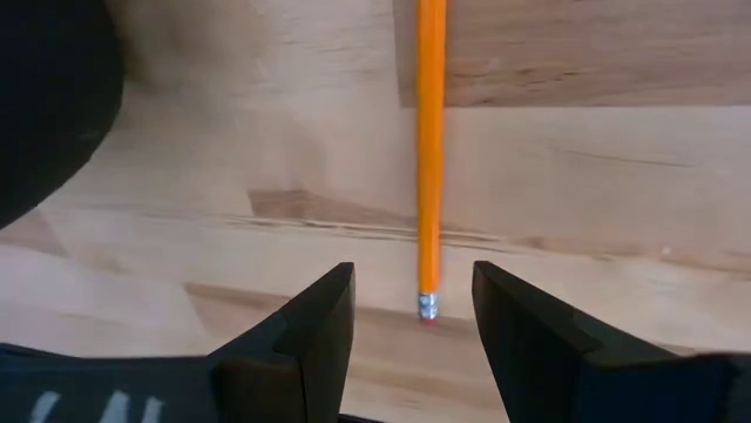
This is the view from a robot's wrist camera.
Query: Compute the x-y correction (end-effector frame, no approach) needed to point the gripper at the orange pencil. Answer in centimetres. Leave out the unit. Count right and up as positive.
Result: +0.2, +5.9
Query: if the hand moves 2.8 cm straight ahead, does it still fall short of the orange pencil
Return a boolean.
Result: False
